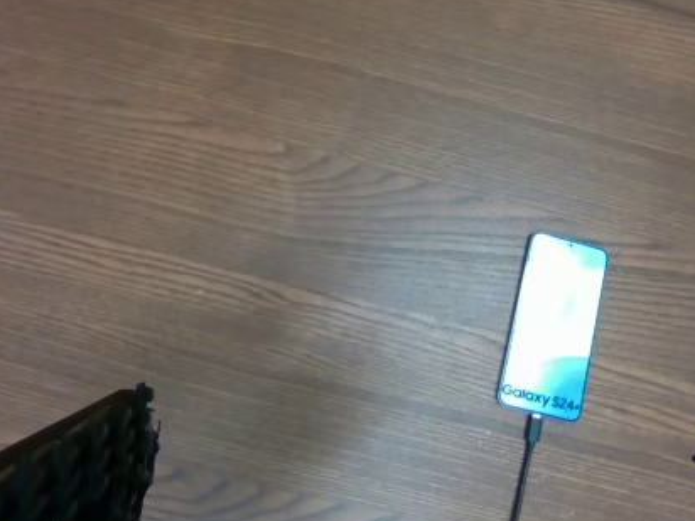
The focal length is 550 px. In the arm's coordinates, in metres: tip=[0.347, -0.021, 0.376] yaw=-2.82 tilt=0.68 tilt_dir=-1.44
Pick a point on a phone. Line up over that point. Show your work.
Phone: pixel (567, 263)
Where the gripper would land: (344, 361)
Offset right in the picture ≈ 0.198 m
Offset up in the picture ≈ 0.089 m
Picture right, in the arm's axes = (cos(yaw), sin(yaw)) = (cos(-2.82), sin(-2.82)) = (-0.949, -0.316)
Picture up, in the arm's axes = (-sin(yaw), cos(yaw)) = (0.316, -0.949)
Move = offset right * picture right + offset up * picture up = 0.198 * (-0.949, -0.316) + 0.089 * (0.316, -0.949) = (-0.160, -0.147) m
Target = tip + move = (0.347, -0.021) + (-0.160, -0.147) = (0.187, -0.168) m
Length of the move = sqrt((-0.160)^2 + (-0.147)^2) = 0.217 m
Lined up already (within 0.02 m)? 0.217 >= 0.02, so no
